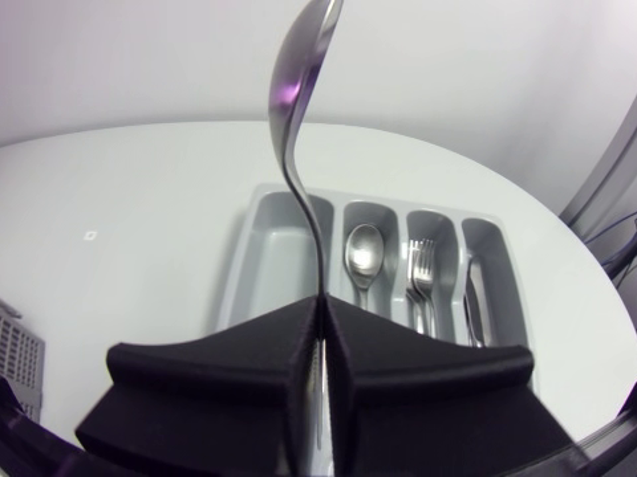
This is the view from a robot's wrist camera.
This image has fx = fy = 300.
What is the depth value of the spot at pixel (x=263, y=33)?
about 15.0 inches

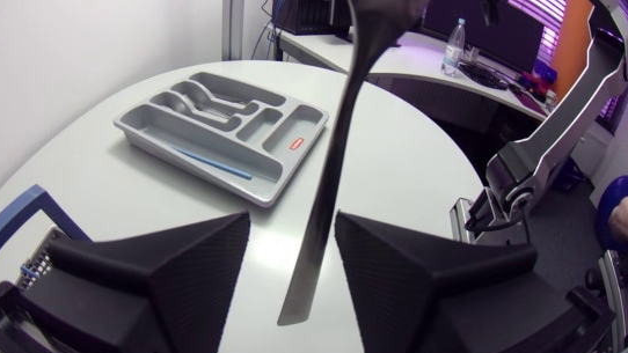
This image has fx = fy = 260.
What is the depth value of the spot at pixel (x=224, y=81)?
about 22.8 inches

